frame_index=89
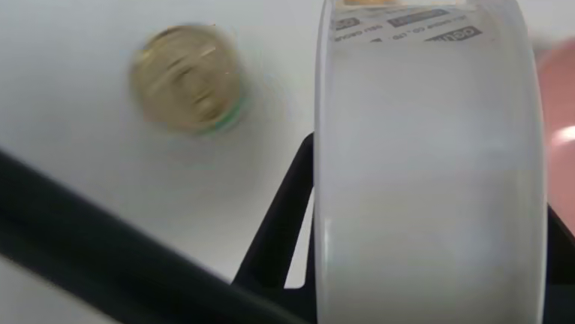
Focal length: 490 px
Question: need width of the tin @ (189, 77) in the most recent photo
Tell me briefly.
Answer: Looks like 0.068 m.

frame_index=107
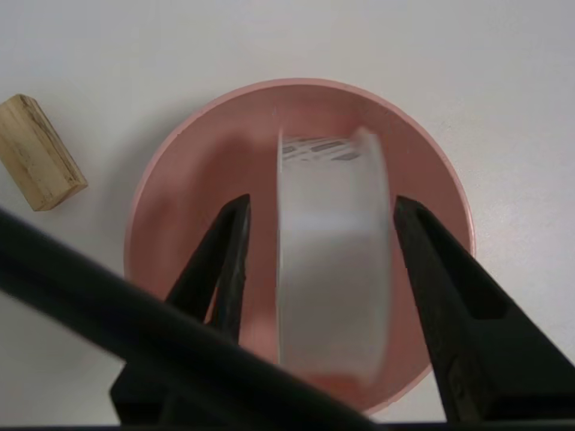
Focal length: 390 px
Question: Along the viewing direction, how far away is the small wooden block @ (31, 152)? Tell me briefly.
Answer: It's roughly 0.221 m from the lens.

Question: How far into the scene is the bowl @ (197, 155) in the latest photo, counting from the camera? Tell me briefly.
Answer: Close to 0.184 m.

